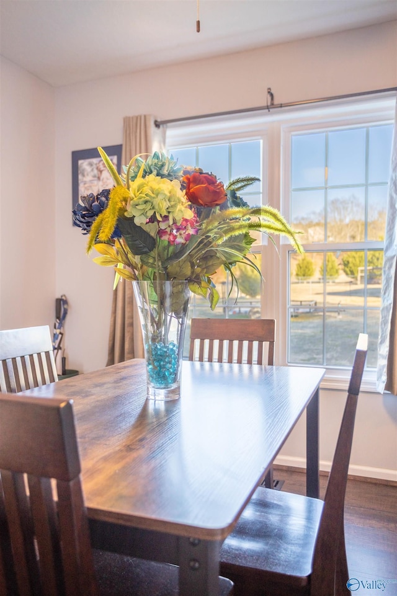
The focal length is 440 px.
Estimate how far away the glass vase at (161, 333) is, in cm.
123.3
